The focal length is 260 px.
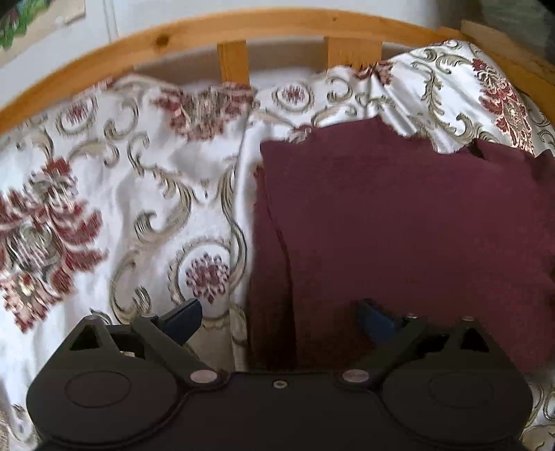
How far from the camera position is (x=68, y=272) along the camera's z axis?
0.19m

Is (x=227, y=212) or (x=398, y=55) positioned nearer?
(x=227, y=212)

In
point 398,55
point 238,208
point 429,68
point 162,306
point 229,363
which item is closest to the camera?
point 229,363

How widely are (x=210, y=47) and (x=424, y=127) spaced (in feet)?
1.13

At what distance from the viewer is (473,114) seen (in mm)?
271

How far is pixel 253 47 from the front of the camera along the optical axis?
1.129ft

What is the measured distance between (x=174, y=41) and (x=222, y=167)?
0.792ft

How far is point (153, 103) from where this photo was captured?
302mm

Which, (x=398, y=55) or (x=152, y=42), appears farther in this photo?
(x=398, y=55)

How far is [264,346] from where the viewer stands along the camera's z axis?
16.0cm

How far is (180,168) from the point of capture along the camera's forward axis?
0.28 m

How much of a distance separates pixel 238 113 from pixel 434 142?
0.27 metres

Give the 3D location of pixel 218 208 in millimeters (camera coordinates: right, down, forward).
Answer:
(-61, -30, 247)

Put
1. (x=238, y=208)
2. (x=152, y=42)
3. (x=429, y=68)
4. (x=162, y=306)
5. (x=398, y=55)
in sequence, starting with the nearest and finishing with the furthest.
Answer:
(x=162, y=306)
(x=238, y=208)
(x=152, y=42)
(x=429, y=68)
(x=398, y=55)

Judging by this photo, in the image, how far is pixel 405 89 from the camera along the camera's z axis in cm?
31.6

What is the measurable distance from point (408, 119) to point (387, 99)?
0.05m

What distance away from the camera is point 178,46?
0.29m

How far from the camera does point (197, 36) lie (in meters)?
0.29

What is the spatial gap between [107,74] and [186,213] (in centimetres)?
29.8

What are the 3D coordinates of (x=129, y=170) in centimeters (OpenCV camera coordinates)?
(-18.5, -8.3, 27.0)

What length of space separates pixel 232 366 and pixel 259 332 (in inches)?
1.27

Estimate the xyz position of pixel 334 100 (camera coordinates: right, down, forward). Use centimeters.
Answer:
(7.9, -20.6, 34.0)

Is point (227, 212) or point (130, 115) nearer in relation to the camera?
point (227, 212)
